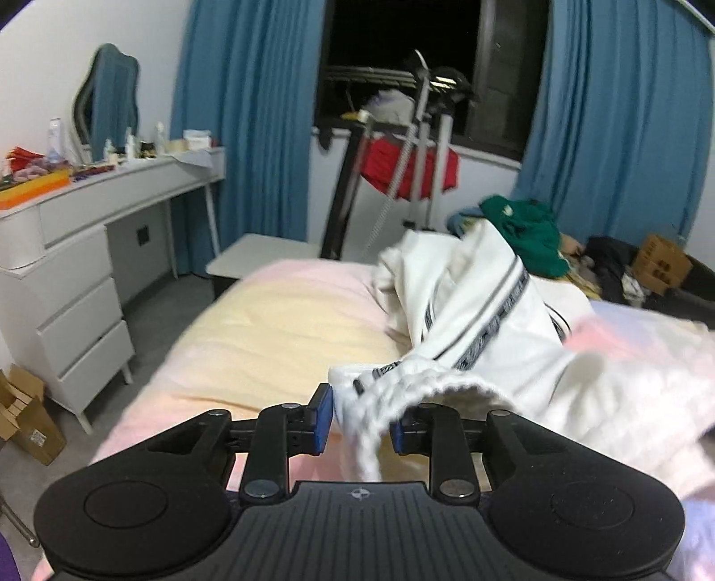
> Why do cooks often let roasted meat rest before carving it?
Resting helps the meat keep its juices when it is cut.
> I need to know if the bed located at (277, 322) is closer than 0.93 metres to the camera. (Y/N)
Y
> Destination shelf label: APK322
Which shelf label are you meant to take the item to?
APK322
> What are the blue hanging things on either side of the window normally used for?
Curtains are used to block light and give privacy.
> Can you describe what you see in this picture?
A black gripper is at a white cloth with dark stripes on a pastel-coloured bed, in a room with blue curtains, a white dressing table with drawers and a mirror, and piles of clothes by the window.
> Quick one: depth of the spot at (580, 254), in metres? Number only.
1.48
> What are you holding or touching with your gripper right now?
A white cloth with dark stripes
> Tell me the distance from the viewpoint to the spot at (94, 228). I need it in metres. Number only.
0.82
